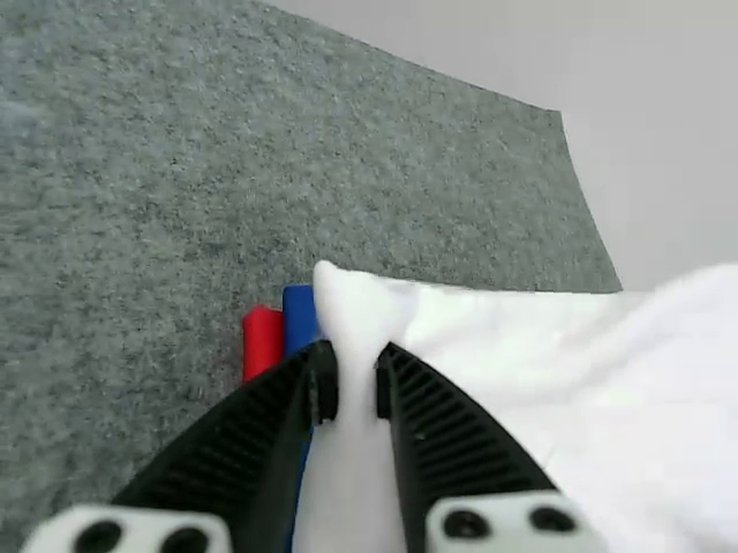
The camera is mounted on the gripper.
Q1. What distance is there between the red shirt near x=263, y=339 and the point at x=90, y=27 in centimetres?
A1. Roughly 19 cm

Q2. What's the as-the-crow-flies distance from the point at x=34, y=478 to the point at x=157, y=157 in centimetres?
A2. Roughly 15 cm

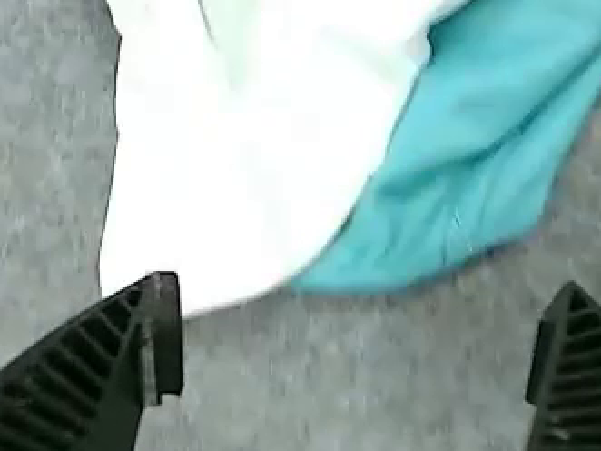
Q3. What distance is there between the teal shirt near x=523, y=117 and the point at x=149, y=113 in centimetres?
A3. Roughly 10 cm

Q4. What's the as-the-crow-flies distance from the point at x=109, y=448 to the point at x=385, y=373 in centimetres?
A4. Roughly 14 cm

